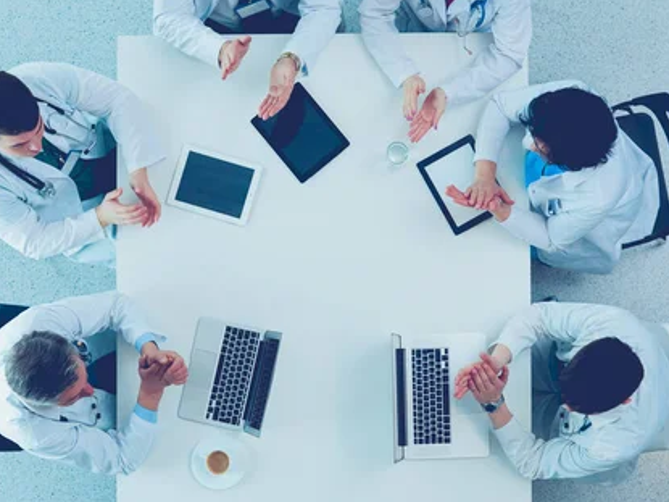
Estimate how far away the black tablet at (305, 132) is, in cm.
205.5
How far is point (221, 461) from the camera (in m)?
1.947
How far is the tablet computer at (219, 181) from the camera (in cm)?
203.1
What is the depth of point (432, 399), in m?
1.968
